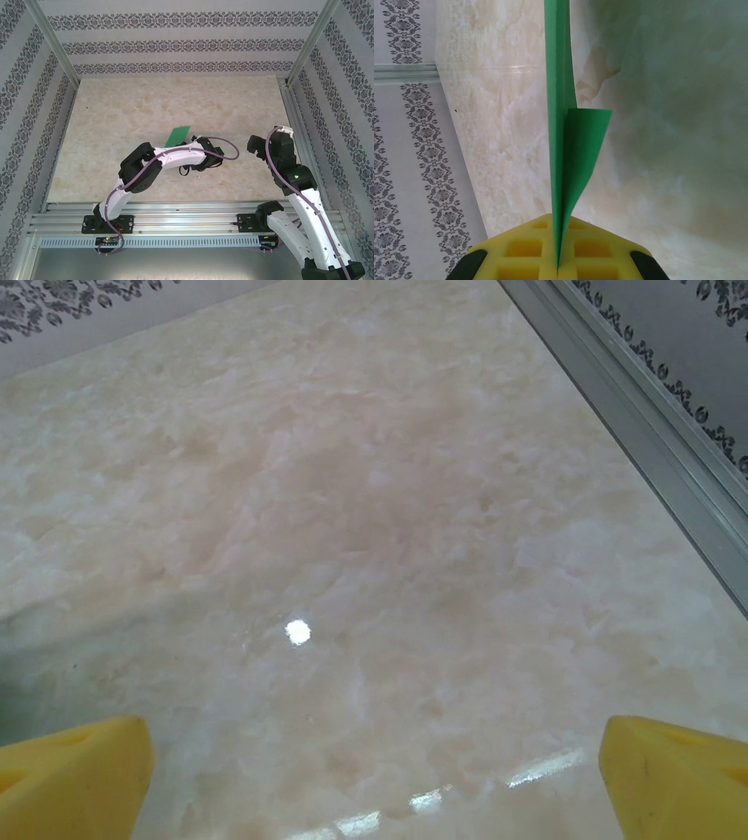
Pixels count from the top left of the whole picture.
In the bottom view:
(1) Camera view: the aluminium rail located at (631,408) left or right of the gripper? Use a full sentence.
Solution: To grasp the aluminium rail located at (631,408), the jaws have to slide right.
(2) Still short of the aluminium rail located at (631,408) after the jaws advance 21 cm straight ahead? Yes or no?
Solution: yes
